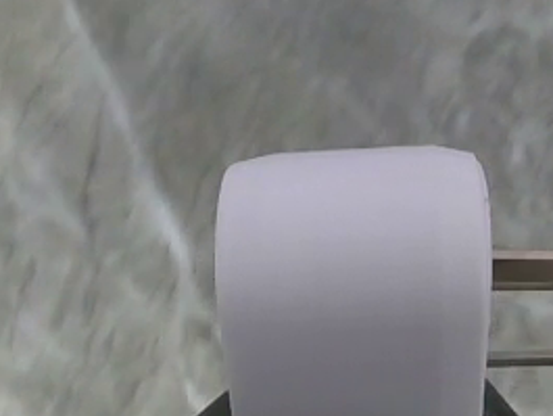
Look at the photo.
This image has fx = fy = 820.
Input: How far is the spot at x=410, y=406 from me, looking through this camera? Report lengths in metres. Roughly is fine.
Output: Close to 0.10 m.
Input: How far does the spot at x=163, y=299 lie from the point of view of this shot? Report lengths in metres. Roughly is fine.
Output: Estimated at 0.22 m.
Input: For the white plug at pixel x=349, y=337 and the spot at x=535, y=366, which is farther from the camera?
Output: Farther: the spot at x=535, y=366
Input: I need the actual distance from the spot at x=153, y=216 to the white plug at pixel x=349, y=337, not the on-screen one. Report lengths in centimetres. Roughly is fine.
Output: Looks like 13 cm.
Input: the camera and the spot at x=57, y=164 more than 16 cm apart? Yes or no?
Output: yes
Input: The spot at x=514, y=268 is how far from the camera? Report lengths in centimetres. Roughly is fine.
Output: Roughly 17 cm.
